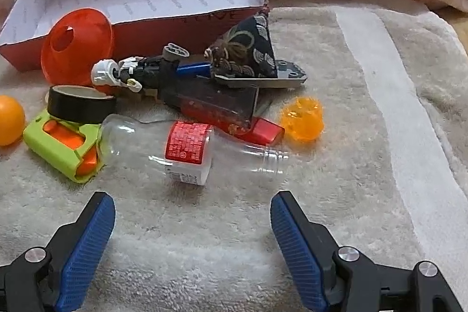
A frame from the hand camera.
A vertical line sweeps across the photo from right to left. Which does it reach last, the orange cone or the patterned pouch?
the orange cone
If the gripper ignored the item closer to the image's top edge, which of the open red shoebox or the black tape roll would it pick?
the black tape roll
To swap the places of the patterned pouch and the orange ball, which way in the image must the orange ball move, left or right?
right
Suppose two grippers wait at opposite side edges of the image. Which one, right or left, has the shorter reach to the orange ball?
left
Which side of the frame should the arm head for if it wants to touch the open red shoebox: left or right?
left
Trimming one side off the image so that the orange cone is cut out, which side goes, the right or left?
left
